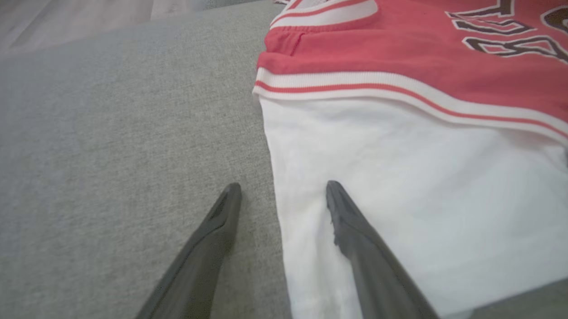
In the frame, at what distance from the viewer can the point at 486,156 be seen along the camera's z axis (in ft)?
0.342

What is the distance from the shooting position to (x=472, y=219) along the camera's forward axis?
3.59 inches

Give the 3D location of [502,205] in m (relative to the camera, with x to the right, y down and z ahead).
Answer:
(0.095, 0.020, 0.092)

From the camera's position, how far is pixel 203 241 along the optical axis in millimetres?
70

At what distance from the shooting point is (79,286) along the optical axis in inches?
3.04

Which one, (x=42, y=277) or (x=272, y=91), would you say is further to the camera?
(x=272, y=91)

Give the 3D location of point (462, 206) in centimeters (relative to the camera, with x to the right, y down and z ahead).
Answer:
(7.8, 2.1, 9.4)

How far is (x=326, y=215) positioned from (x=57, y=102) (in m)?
0.183

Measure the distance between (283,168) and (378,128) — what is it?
5.5cm

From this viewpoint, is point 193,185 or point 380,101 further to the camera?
point 380,101

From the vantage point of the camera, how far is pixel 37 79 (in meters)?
0.161

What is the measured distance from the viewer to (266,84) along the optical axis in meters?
0.131

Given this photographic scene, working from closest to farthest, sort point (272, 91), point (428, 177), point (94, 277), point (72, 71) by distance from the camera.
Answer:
1. point (94, 277)
2. point (428, 177)
3. point (272, 91)
4. point (72, 71)

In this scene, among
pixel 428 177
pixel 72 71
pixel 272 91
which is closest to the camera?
pixel 428 177

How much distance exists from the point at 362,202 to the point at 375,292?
0.044m

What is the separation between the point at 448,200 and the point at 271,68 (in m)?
0.116

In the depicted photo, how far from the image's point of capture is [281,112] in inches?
4.93

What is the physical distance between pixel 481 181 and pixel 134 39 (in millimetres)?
259

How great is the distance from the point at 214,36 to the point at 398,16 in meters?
0.144

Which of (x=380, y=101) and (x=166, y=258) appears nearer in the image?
(x=166, y=258)

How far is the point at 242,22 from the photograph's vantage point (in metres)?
0.188

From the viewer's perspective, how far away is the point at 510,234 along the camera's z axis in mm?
85

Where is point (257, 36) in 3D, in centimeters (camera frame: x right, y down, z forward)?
(-2.0, -9.4, 17.3)
